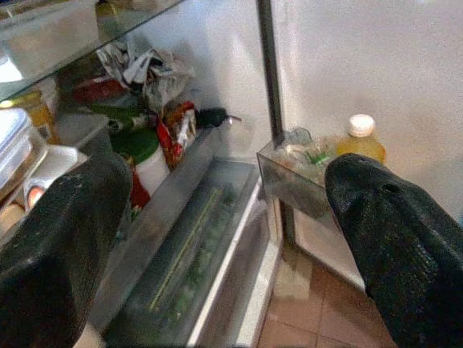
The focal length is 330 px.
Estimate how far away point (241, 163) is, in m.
0.779
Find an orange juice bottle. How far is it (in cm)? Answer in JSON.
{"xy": [360, 143], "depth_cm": 41.2}
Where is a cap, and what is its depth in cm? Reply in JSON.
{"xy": [362, 123], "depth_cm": 40.6}
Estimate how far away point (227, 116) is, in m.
0.672
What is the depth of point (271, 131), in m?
0.686
